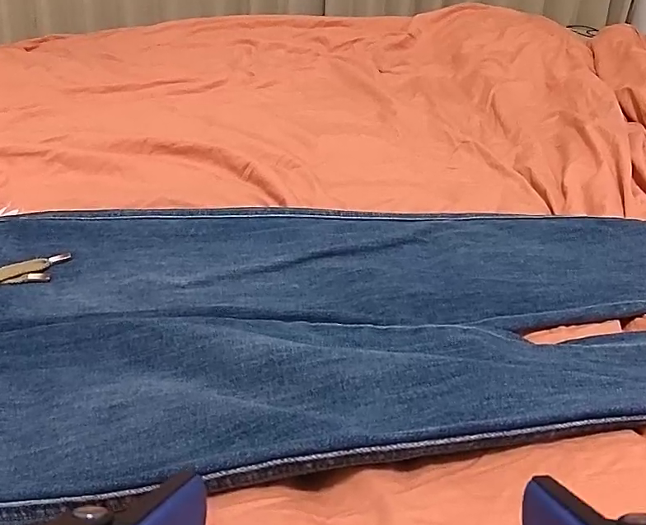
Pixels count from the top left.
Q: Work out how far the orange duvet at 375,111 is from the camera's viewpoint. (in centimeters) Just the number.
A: 86.2
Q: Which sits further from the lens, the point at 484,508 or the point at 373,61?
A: point at 373,61
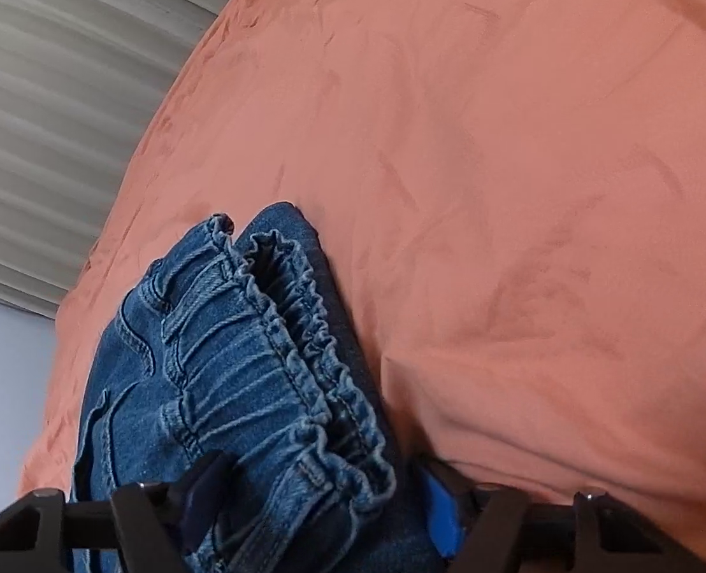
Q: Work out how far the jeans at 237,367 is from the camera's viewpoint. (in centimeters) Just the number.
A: 14.7
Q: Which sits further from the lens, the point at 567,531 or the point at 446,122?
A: point at 446,122
